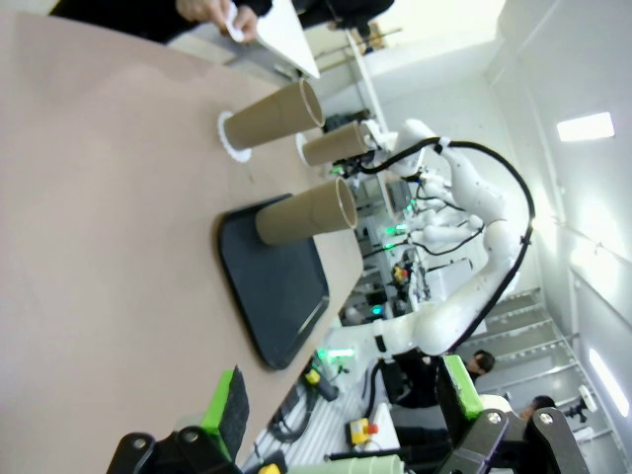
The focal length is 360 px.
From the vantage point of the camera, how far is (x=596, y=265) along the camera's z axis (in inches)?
114.51

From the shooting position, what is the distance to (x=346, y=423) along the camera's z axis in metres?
1.107

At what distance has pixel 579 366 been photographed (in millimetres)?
3239

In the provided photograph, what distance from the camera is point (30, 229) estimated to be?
243mm

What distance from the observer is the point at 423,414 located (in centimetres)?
321.6

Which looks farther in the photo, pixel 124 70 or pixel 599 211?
pixel 599 211

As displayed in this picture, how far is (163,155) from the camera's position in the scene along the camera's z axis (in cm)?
43.6

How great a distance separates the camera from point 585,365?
126.11 inches

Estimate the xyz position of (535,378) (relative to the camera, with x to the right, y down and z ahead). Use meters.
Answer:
(2.516, 1.560, 3.395)

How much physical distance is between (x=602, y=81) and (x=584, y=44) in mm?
342

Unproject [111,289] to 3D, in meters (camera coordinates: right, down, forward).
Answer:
(-0.205, 0.047, 0.317)

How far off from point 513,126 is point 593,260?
2.066m

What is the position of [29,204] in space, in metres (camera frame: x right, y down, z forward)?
(-0.255, -0.034, 0.245)

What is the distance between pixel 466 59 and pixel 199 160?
13.309ft

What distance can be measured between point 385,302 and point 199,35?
2343 millimetres

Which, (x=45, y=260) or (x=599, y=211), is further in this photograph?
(x=599, y=211)

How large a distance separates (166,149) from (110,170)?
11.1cm

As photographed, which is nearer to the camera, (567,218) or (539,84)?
(539,84)

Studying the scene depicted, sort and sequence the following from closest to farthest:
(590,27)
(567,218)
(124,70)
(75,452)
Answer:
(75,452) → (124,70) → (590,27) → (567,218)

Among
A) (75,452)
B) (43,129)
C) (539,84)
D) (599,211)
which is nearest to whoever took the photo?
(75,452)

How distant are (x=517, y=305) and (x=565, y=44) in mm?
3725

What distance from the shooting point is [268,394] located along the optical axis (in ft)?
1.682

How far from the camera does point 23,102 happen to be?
0.244m
